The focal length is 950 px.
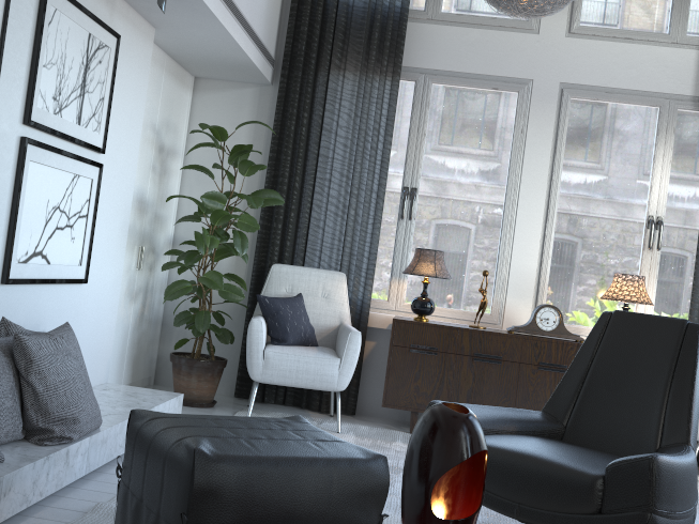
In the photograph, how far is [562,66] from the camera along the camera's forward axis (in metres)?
5.57

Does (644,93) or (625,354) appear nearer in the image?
(625,354)

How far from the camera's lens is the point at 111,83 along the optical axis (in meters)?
4.05

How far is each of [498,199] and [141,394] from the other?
243cm

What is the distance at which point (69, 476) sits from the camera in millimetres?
3114

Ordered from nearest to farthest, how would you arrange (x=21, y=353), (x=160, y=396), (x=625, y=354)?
(x=21, y=353), (x=625, y=354), (x=160, y=396)

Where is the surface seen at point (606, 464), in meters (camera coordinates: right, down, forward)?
(0.76, 0.60, 2.83)

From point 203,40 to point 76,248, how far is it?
1.39 meters

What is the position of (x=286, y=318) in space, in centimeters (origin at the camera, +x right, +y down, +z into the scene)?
(-34, 30, 504)

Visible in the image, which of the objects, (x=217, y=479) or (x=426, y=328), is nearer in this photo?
(x=217, y=479)

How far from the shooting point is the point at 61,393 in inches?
123

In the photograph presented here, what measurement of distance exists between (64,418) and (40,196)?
86cm

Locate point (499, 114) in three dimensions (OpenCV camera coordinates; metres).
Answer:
(0.89, -0.87, 5.62)

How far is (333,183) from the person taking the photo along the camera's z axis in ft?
18.1

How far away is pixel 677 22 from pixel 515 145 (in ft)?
3.81

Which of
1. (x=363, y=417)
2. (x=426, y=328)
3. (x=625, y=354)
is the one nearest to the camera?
(x=625, y=354)

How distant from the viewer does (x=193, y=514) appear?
223 cm

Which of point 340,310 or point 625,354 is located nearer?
point 625,354

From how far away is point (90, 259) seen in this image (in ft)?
13.3

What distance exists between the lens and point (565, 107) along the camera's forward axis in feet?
18.2

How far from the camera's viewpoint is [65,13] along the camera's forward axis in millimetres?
3486

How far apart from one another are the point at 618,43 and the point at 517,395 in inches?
84.5

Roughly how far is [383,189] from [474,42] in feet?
3.42
